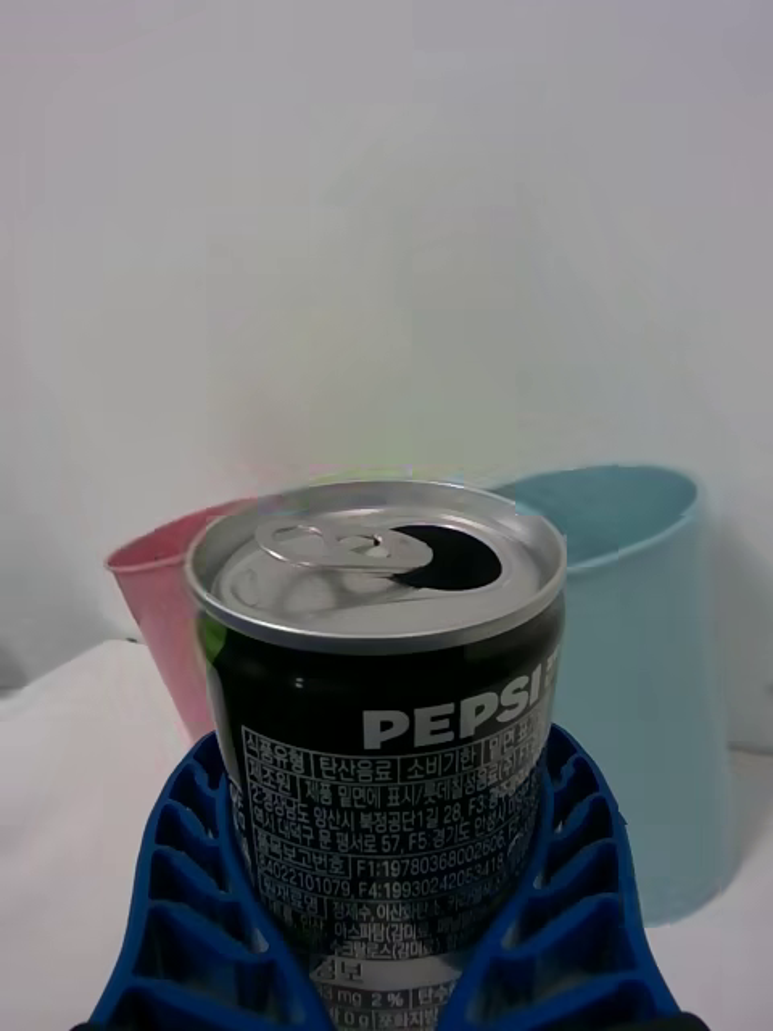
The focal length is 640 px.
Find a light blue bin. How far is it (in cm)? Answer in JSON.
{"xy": [636, 664], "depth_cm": 29.7}
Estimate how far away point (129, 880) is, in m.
0.506
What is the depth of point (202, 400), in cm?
64.3
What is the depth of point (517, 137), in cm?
38.2
